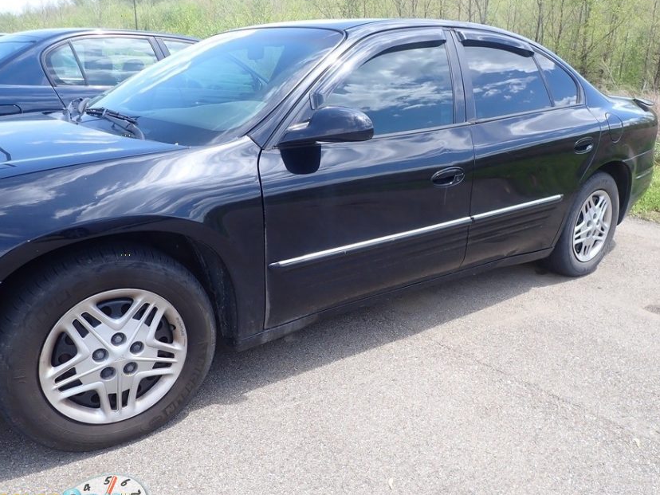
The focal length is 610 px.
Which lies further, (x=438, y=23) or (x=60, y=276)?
(x=438, y=23)

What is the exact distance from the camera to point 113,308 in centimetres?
225

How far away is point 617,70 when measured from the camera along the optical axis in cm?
2231

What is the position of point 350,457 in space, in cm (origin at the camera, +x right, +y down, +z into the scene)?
(8, 81, 232)

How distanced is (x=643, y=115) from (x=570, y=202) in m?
1.08

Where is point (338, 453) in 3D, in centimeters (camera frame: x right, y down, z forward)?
(3, 80, 233)

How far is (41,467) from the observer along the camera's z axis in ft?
7.31

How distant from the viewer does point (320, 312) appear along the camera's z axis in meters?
2.85

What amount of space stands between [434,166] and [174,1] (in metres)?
42.0

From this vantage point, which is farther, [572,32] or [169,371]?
[572,32]

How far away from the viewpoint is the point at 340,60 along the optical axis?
285 cm

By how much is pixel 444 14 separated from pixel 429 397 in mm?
20421

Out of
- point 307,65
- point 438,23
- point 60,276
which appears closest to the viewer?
point 60,276

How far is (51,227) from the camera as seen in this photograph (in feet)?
6.67

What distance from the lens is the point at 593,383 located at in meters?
2.87

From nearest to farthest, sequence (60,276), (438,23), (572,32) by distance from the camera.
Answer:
(60,276), (438,23), (572,32)

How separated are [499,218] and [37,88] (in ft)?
13.9

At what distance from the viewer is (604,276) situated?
14.0ft

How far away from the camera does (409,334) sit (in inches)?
131

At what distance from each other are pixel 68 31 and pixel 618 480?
5.79 metres

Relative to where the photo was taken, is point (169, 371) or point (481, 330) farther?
point (481, 330)

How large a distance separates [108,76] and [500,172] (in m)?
4.24

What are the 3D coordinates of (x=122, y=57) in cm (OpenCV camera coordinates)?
(-208, -190, 618)
